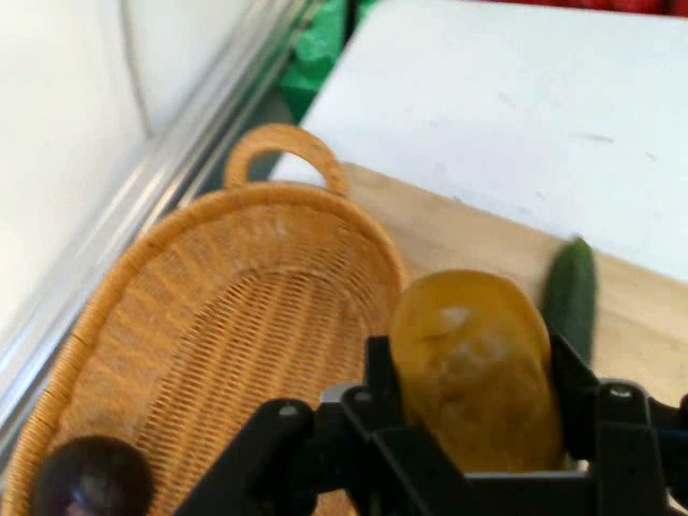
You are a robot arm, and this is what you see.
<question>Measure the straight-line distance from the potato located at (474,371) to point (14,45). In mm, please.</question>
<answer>roughly 591mm</answer>
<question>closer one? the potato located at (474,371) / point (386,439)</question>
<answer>point (386,439)</answer>
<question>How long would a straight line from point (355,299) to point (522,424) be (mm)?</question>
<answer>roughly 383mm</answer>
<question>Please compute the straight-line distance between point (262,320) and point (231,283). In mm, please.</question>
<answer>roughly 51mm</answer>
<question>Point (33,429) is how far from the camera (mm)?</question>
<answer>roughly 476mm</answer>
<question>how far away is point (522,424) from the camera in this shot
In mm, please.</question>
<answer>roughly 152mm</answer>
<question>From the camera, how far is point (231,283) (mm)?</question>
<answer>roughly 576mm</answer>
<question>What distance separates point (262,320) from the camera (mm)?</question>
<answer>roughly 549mm</answer>
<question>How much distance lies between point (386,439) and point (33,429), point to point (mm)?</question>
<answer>roughly 441mm</answer>
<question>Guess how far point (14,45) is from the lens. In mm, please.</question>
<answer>roughly 592mm</answer>
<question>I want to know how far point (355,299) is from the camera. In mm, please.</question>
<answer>roughly 533mm</answer>
